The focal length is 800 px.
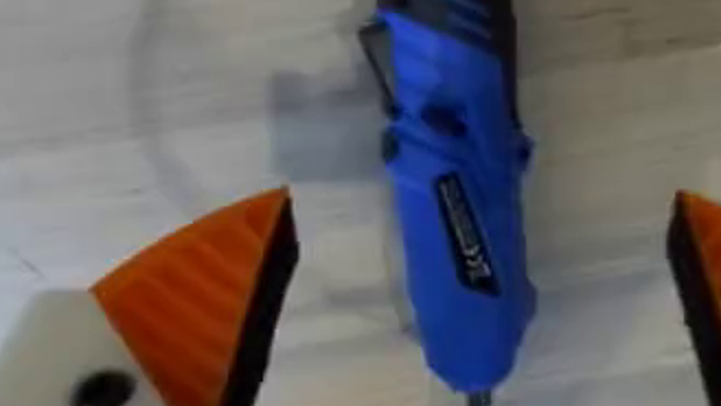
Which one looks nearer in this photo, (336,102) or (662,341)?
(336,102)

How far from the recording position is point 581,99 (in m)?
0.316

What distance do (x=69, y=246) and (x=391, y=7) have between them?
16.0 cm

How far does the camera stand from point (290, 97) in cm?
31.4

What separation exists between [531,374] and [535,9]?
16.1 cm

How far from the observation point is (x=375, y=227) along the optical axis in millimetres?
331

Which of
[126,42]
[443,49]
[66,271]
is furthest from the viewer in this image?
[66,271]

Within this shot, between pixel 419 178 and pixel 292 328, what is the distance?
3.89 inches

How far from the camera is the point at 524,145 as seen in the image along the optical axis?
290mm

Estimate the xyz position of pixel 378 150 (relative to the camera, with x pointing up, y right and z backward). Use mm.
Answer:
(21, 7, -321)

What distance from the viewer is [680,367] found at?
14.01 inches

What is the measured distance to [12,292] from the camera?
33.8 cm

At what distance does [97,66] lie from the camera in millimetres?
310

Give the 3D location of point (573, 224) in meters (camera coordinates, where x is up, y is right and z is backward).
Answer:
(-0.009, 0.090, -0.333)

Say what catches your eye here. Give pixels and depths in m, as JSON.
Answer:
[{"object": "blue screwdriver", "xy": [445, 165], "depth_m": 0.281}]

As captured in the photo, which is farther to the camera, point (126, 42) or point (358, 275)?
point (358, 275)

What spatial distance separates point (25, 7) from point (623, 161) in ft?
0.773

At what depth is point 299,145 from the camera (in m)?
0.320
